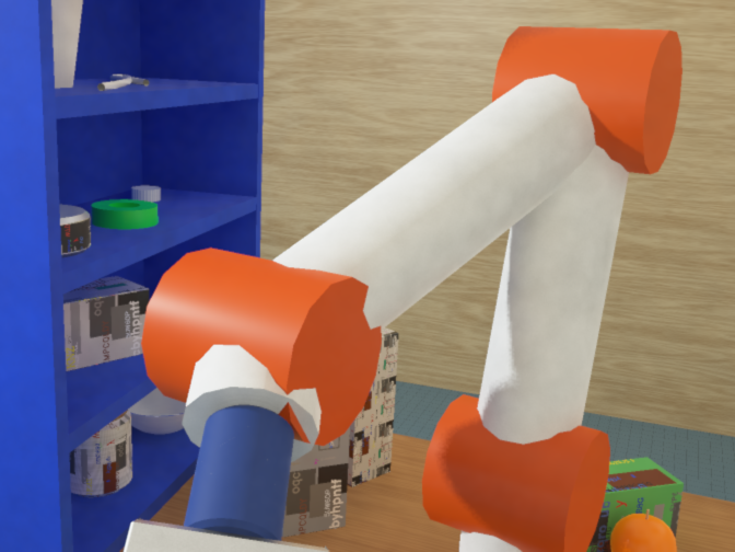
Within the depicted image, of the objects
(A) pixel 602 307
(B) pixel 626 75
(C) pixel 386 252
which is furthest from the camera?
(A) pixel 602 307

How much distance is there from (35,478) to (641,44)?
597mm

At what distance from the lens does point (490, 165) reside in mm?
613

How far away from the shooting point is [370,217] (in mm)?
587

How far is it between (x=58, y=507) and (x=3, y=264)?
0.696ft

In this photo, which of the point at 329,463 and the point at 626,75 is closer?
the point at 626,75

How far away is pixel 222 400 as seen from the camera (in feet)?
1.68

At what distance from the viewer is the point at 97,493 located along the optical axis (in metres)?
0.90

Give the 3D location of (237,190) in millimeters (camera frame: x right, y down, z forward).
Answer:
(-167, -110, 1110)

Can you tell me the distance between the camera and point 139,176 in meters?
1.13

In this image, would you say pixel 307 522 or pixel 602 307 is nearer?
pixel 602 307

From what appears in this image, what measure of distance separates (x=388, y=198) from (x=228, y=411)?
0.18 meters

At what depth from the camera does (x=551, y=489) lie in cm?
64.4

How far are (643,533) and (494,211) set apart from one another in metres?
0.40

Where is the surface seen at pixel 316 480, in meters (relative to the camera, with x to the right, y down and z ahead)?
(-0.052, 0.208, 0.884)

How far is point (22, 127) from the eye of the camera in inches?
25.82

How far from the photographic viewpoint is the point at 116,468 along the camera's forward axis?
2.980 feet
